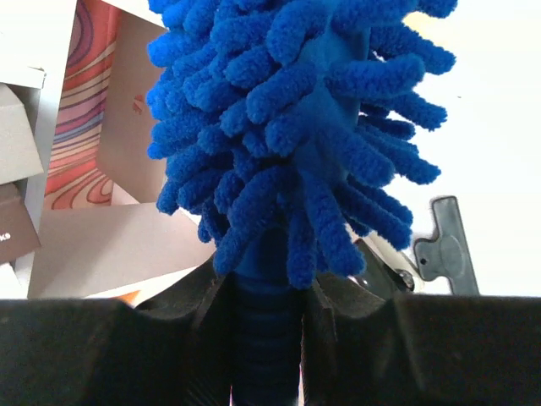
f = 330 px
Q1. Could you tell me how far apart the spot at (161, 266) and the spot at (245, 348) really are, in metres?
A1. approximately 0.311 metres

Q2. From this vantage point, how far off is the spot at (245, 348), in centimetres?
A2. approximately 10.4 centimetres

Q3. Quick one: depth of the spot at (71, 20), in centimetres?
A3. approximately 18.5 centimetres

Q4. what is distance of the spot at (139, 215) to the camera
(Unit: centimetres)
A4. approximately 45.1 centimetres

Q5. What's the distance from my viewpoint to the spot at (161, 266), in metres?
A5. approximately 0.389 metres

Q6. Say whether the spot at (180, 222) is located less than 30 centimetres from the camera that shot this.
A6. no

